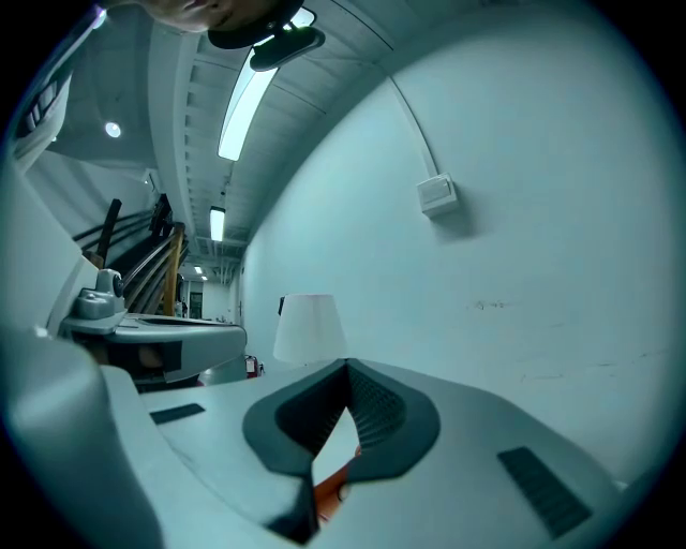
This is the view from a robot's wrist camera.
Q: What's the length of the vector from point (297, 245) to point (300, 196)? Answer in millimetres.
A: 364 mm.
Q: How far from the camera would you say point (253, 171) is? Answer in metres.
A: 1.568 m.
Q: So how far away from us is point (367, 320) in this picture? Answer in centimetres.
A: 50.4 cm.
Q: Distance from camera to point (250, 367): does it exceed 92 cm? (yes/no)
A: Yes.
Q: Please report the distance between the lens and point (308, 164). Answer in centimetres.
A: 102.6 cm.
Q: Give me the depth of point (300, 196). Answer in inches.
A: 40.9 in.
